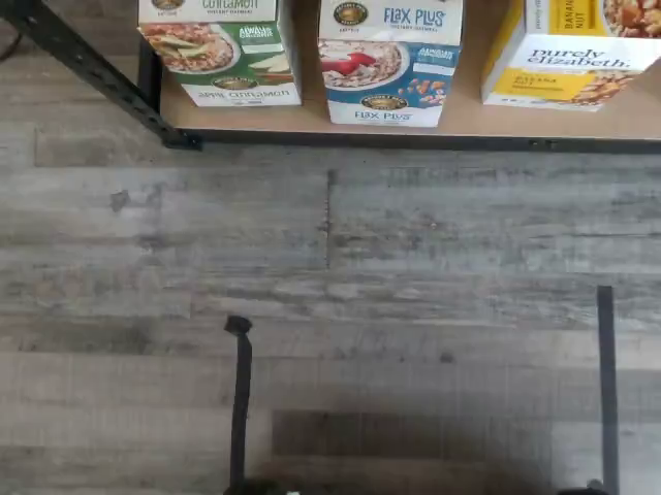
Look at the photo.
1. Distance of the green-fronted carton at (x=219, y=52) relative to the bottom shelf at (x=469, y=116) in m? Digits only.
0.303
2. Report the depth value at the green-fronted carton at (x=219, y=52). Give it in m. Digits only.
0.591
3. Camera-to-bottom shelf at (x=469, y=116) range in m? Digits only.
0.734
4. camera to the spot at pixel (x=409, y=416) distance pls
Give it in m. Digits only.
0.789
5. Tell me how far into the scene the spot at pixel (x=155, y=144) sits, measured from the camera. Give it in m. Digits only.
0.836
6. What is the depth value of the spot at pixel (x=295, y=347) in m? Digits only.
0.805
